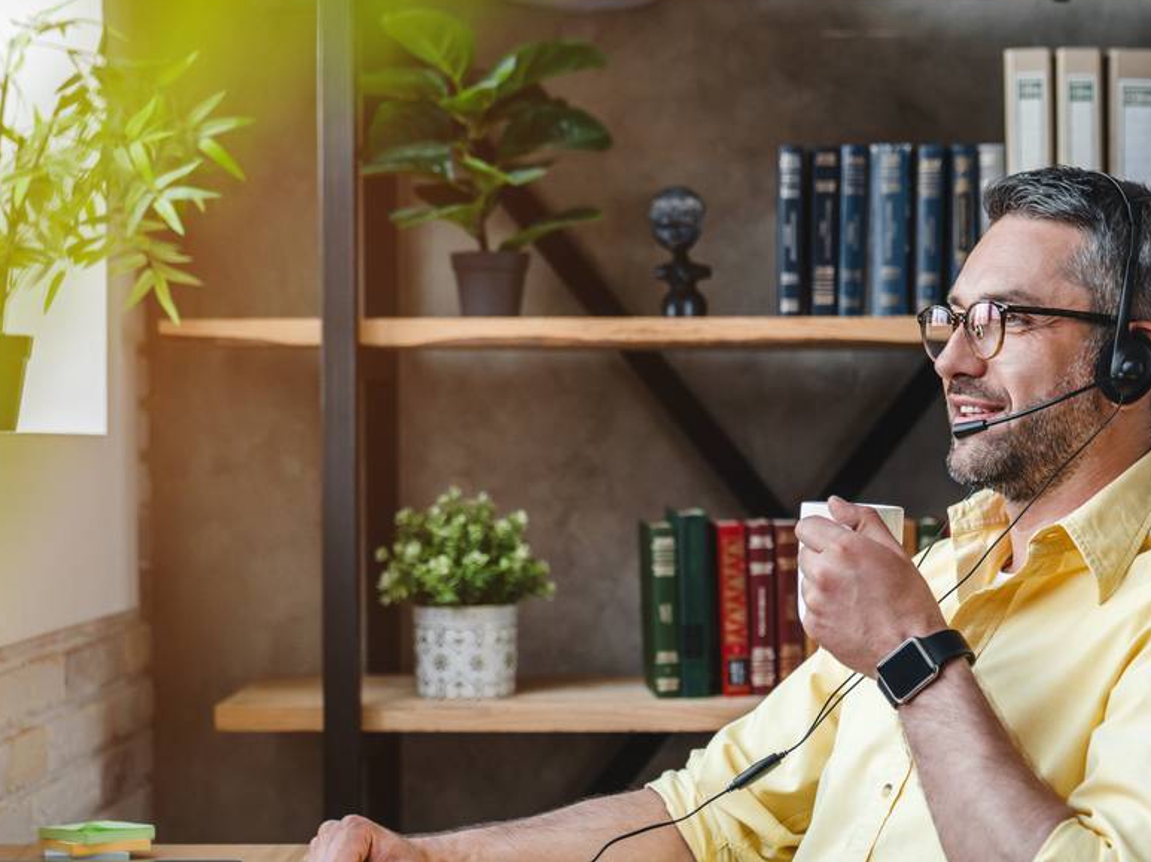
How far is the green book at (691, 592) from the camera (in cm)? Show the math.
Opposite edges: (691, 508), (703, 697)
Actual size ≈ 25.6 cm
Size in pixels = √((703 - 691)² + (697 - 508)²) = 189 px
Focal length ≈ 1640 px
Distance from the camera = focal length × actual size / size in pixels = 1640 × 25.6 / 189 = 222.1 cm
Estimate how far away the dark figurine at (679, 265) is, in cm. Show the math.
Opposite edges: (675, 186), (687, 317)
Actual size ≈ 18.3 cm
Size in pixels = √((687 - 675)² + (317 - 186)²) = 132 px
Distance from the camera = focal length × actual size / size in pixels = 1640 × 18.3 / 132 = 227.4 cm
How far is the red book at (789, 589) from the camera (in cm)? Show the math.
Opposite edges: (788, 519), (793, 670)
Actual size ≈ 20.7 cm
Size in pixels = √((793 - 788)² + (670 - 519)²) = 151 px
Distance from the camera = focal length × actual size / size in pixels = 1640 × 20.7 / 151 = 224.8 cm
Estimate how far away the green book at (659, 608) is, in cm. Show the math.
Opposite edges: (657, 520), (663, 697)
Actual size ≈ 23.9 cm
Size in pixels = √((663 - 657)² + (697 - 520)²) = 177 px
Distance from the camera = focal length × actual size / size in pixels = 1640 × 23.9 / 177 = 221.4 cm
